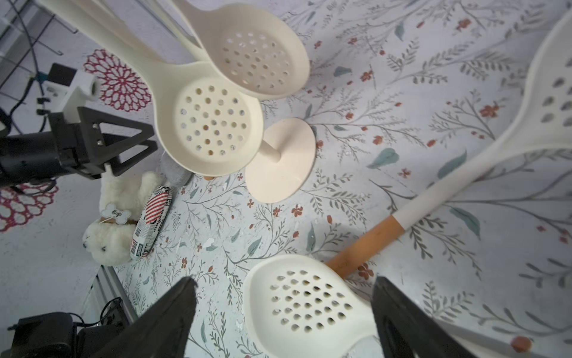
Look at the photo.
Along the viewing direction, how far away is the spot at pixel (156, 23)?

roughly 26.6 inches

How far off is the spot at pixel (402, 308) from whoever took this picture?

roughly 2.9 inches

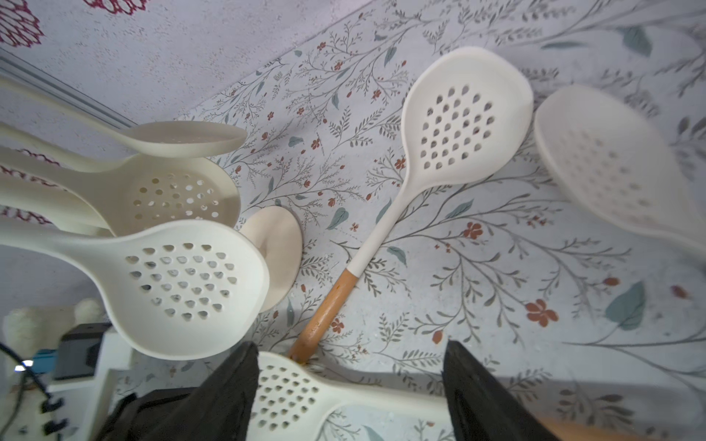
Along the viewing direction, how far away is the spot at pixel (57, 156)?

roughly 7.2 inches

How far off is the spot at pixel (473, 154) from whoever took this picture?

roughly 9.7 inches

